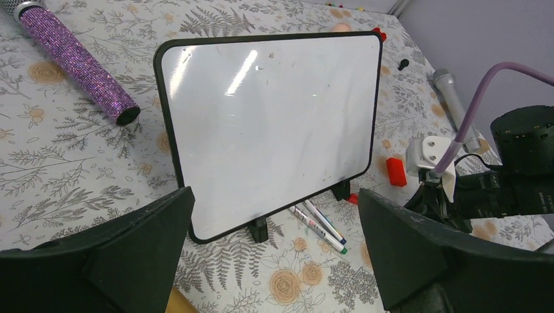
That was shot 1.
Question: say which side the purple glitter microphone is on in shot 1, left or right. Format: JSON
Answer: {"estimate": "left"}

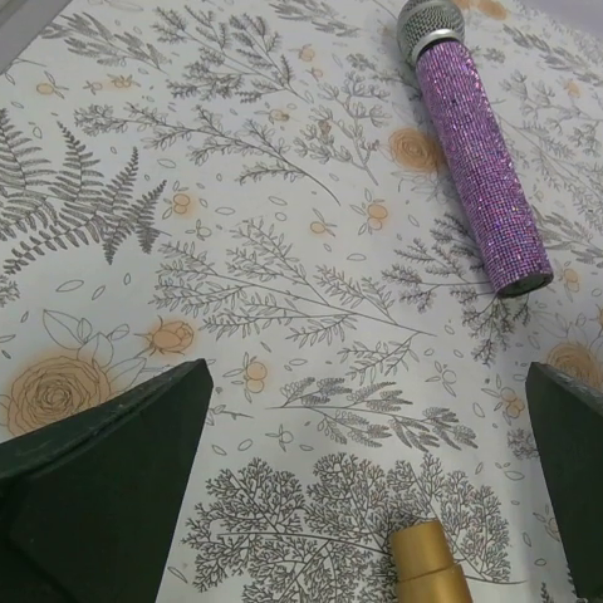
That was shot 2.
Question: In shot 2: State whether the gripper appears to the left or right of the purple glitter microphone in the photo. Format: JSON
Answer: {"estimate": "left"}

